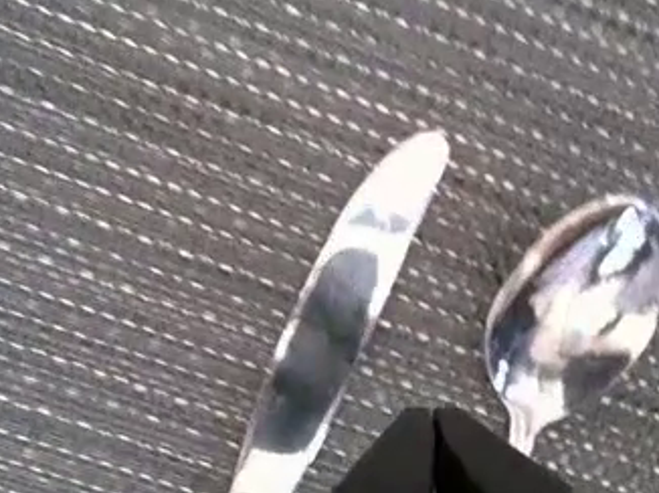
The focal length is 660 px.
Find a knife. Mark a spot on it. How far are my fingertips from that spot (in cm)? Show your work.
Where the fingertips would meet: pixel (441, 439), depth ≈ 10.9 cm
Knife: pixel (364, 253), depth ≈ 16.9 cm
Forward = object depth − fingertip depth = 16.9 − 10.9 = 6.0 cm
Right of the fingertips ≈ -1.4 cm
Down from the fingertips ≈ -3.7 cm
Straight-line distance = √(forward² + right² + down²) = √(6.0² + (-1.4)² + (-3.7)²) = 7.2 cm
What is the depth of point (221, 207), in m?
0.164
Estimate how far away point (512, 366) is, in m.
0.174
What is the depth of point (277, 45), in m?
0.163
